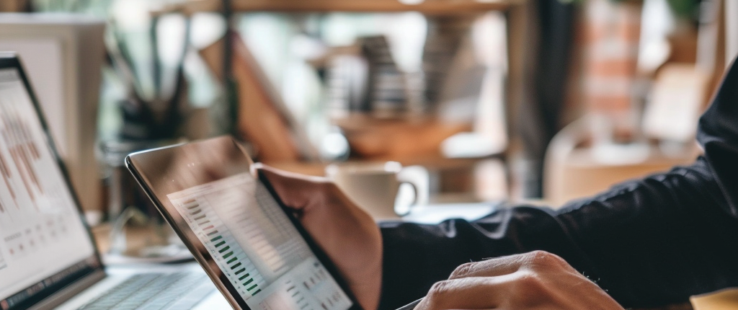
Query: Let me know the length of the white mug. I need it in cm. Just the number.
Result: 11.5
Query: Say the depth of the white mug. I need it in cm. Just the number.
Result: 93.8
